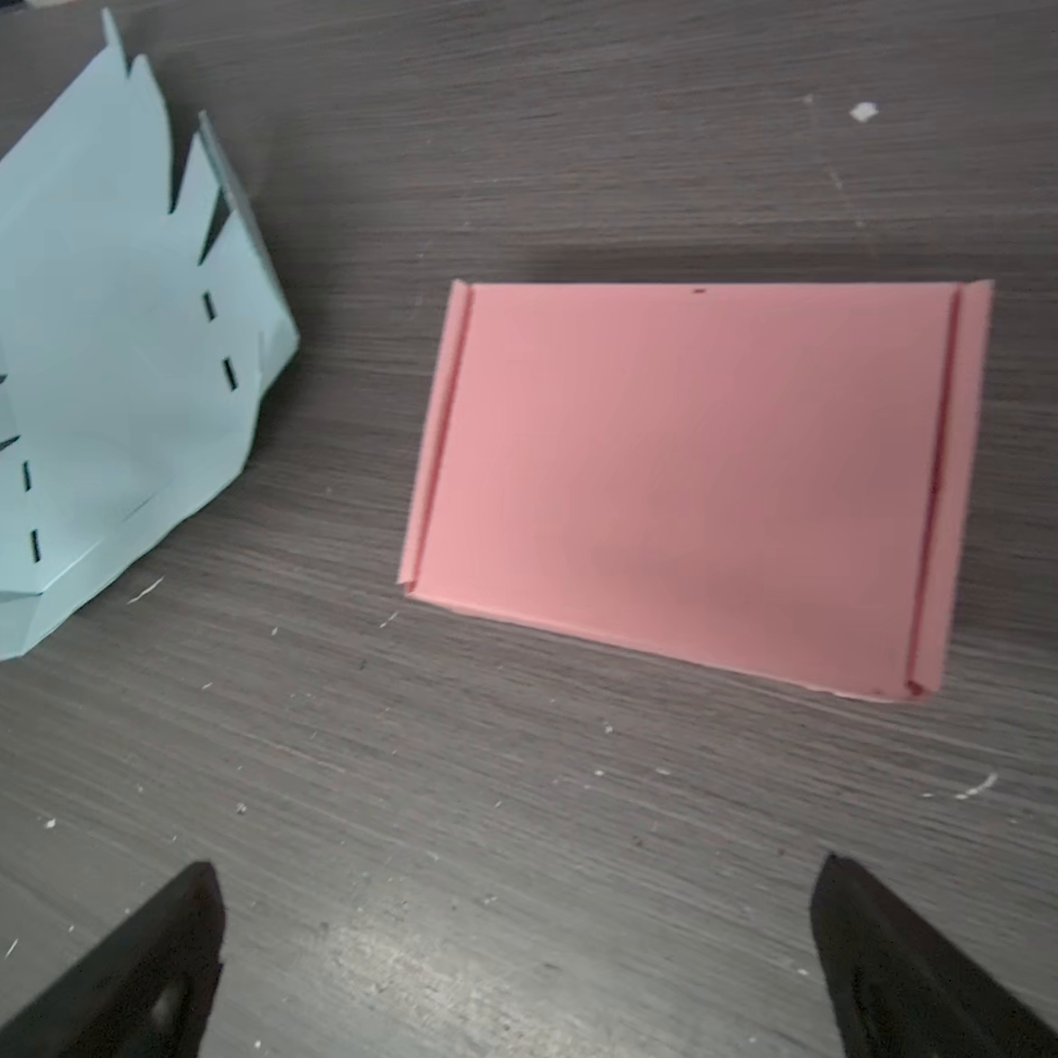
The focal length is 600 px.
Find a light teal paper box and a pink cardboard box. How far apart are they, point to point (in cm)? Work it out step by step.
Light teal paper box: at (133, 327), depth ≈ 34.5 cm
Pink cardboard box: at (697, 455), depth ≈ 17.3 cm
Offset in the image plane ≈ 28.9 cm
Depth offset = 34.5 − 17.3 = 17.2 cm
Distance = √(offset in the image plane² + depth offset²) = √(28.9² + 17.2²) = 33.6 cm
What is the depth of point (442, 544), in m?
0.199
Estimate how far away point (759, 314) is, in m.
0.173
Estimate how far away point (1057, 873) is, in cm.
16.3
